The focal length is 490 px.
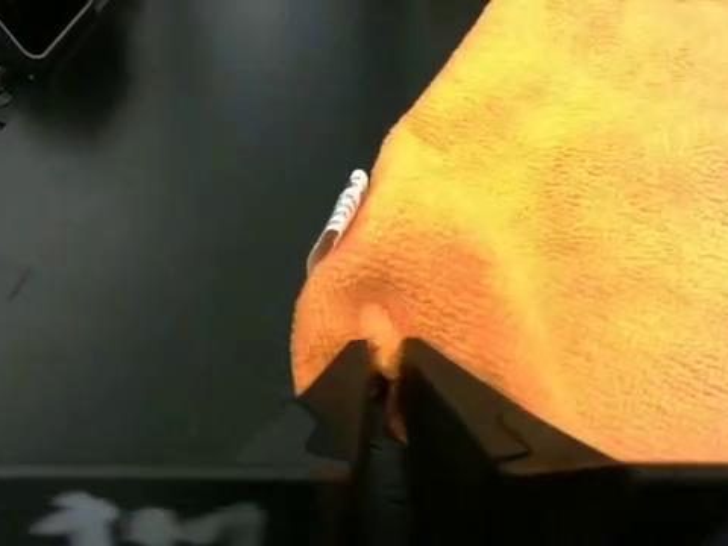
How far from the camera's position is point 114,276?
12.8 centimetres

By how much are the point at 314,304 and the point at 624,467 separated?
0.074 meters

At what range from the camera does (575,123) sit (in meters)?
0.129

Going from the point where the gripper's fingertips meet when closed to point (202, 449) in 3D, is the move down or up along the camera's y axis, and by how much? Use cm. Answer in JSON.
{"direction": "down", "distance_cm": 2.0}

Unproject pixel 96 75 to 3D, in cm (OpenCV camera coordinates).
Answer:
(-9.4, -7.0, 16.7)

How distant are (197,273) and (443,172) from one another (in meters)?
0.068

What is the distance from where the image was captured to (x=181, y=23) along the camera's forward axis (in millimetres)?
176

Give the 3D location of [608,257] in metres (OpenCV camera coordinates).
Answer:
(0.055, -0.004, 0.113)

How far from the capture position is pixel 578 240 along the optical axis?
11.5 centimetres

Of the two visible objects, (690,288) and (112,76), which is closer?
(690,288)

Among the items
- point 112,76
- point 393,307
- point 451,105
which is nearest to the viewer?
point 393,307

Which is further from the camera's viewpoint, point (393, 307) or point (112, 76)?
point (112, 76)

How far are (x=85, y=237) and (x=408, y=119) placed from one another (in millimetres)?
96

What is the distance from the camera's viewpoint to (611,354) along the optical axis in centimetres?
10.3

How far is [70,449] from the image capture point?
0.107 meters

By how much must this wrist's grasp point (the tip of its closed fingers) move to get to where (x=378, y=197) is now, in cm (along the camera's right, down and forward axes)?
(-0.1, -3.6, 0.0)

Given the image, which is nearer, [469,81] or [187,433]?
[187,433]

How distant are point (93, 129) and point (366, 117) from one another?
0.291 feet

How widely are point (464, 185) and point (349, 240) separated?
0.032 m

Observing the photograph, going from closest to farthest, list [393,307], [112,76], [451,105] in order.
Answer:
[393,307] → [451,105] → [112,76]

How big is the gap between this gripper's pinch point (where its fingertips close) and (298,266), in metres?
0.034

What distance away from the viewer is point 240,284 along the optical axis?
12.4 centimetres

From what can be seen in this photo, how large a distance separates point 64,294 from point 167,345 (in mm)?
35

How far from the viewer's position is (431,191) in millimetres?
113

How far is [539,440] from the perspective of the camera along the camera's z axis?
0.064 meters

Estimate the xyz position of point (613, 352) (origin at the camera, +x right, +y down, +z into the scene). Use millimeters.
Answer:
(51, 16, 103)

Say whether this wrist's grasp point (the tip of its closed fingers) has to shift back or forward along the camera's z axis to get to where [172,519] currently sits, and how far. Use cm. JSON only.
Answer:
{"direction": "back", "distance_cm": 7.5}
